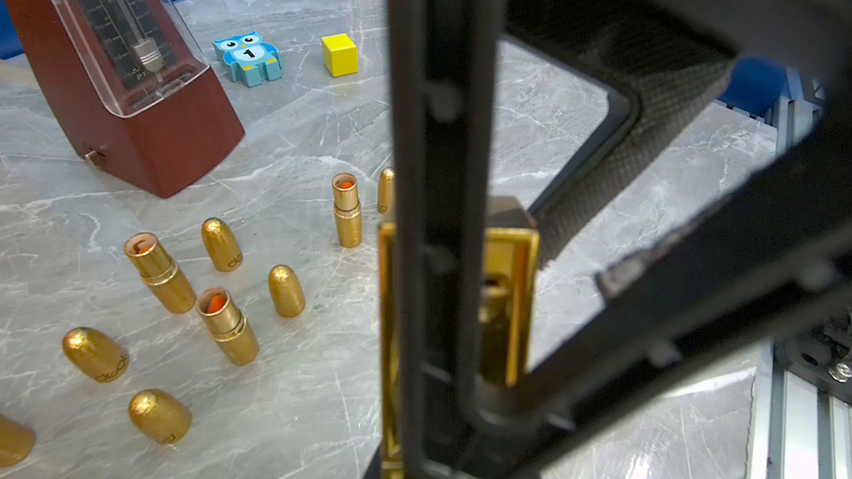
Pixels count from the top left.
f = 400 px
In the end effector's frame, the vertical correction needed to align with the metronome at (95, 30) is 7.5 centimetres up.
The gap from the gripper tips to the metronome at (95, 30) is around 31.8 centimetres.
